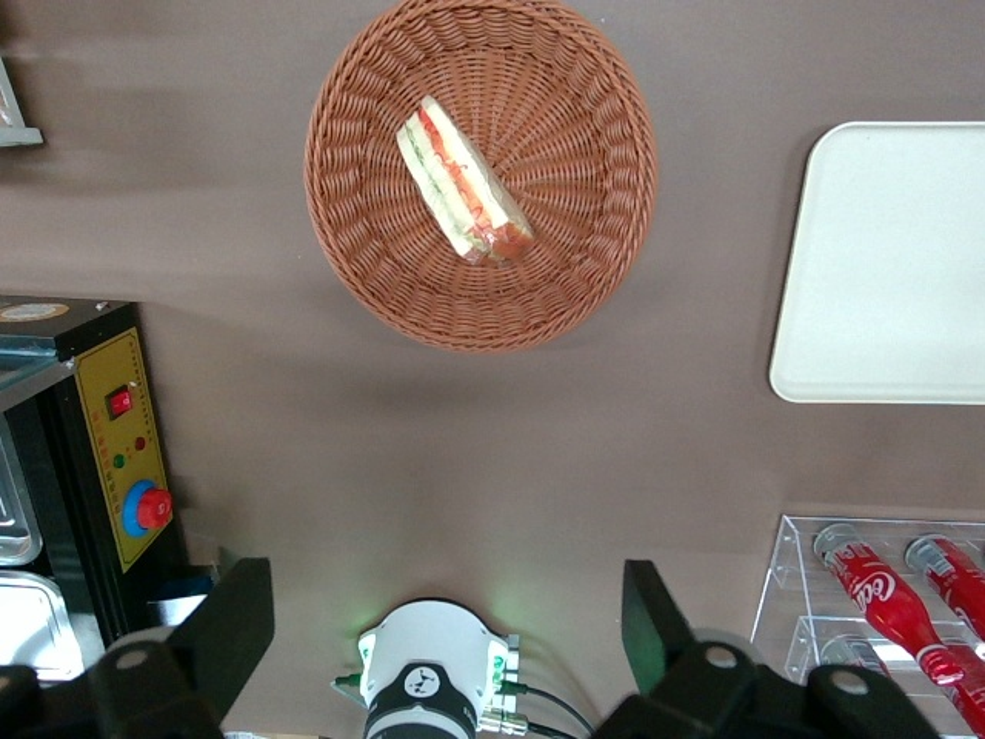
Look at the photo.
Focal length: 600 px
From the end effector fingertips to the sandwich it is 35.2 centimetres.
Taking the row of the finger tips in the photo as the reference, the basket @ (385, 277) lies above it.
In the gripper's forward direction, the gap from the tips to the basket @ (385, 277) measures 41.1 centimetres.
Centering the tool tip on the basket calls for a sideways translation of 8.9 centimetres left.
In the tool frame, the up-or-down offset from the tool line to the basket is 7.8 centimetres up.
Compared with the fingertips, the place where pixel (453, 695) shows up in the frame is lower.
